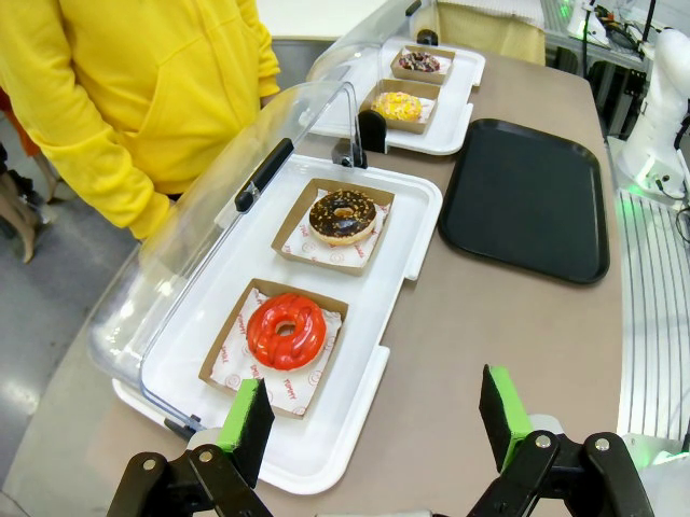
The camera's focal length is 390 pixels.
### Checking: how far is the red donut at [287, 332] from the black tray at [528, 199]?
Just about 42.2 cm.

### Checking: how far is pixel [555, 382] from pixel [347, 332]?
Just about 25.7 cm.

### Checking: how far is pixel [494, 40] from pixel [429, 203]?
Just about 119.7 cm.

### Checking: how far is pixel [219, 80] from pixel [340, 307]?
Just about 44.0 cm.

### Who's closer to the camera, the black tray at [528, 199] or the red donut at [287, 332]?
Pretty sure it's the red donut.

